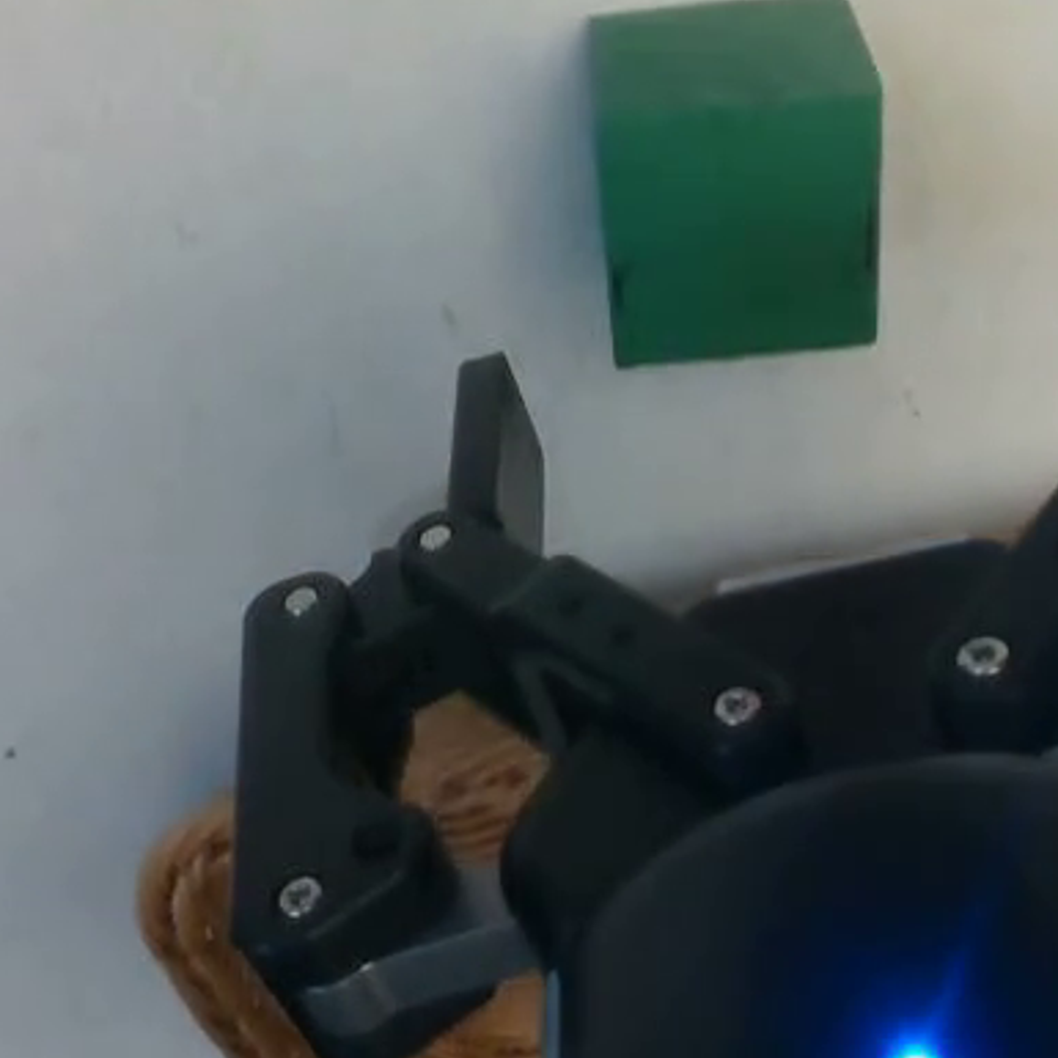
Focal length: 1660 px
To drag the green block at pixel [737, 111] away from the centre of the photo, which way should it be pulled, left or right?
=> right
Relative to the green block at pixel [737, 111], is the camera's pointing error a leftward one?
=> yes
